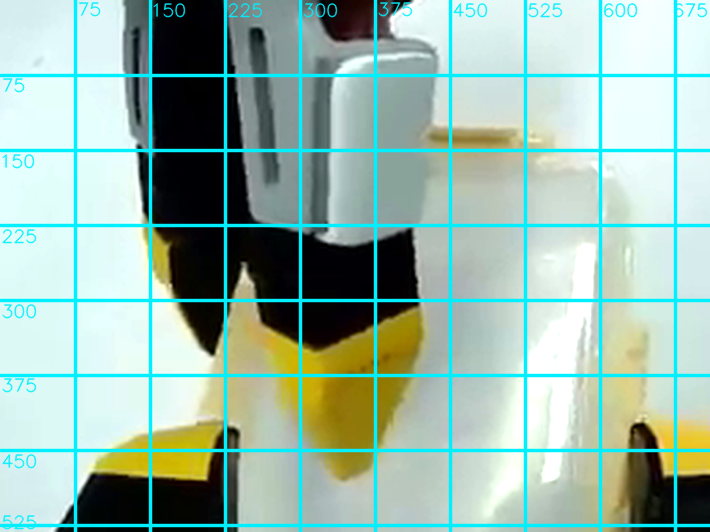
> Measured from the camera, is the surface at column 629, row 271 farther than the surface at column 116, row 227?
No
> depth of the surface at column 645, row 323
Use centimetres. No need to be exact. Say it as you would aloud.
Twenty centimetres
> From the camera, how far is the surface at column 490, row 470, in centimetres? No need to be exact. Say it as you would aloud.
Nineteen centimetres
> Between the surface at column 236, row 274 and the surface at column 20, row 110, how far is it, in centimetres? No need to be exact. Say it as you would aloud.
Thirty-six centimetres
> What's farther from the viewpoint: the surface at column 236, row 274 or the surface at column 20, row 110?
The surface at column 20, row 110
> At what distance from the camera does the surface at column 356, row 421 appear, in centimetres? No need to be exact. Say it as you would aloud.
Twelve centimetres
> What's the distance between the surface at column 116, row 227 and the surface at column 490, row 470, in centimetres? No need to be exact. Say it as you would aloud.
Twenty-four centimetres
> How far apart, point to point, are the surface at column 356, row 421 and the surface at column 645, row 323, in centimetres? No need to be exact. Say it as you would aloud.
Fourteen centimetres
